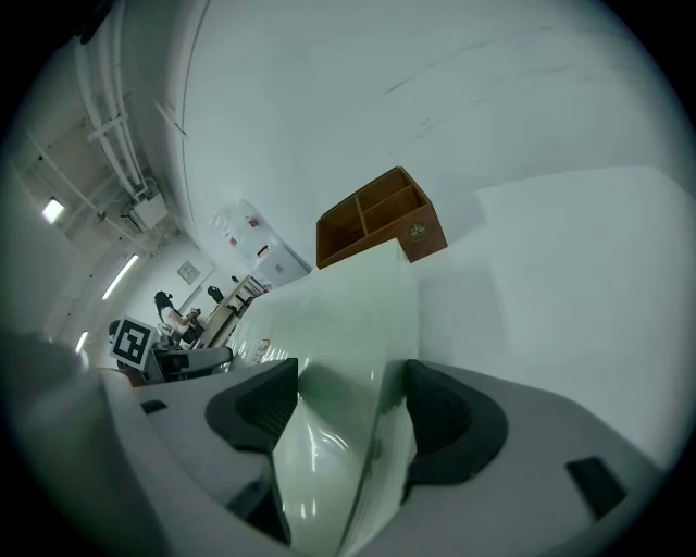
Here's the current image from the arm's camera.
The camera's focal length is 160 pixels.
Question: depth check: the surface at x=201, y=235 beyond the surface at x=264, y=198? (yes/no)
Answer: Yes

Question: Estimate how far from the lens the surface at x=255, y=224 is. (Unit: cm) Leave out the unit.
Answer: 111.4

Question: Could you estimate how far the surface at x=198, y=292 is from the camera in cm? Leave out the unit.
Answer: 378.4

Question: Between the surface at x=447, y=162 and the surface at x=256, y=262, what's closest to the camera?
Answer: surface at x=447, y=162

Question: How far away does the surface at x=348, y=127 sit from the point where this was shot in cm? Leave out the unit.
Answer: 43.6

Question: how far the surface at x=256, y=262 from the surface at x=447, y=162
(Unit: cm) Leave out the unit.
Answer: 128.4

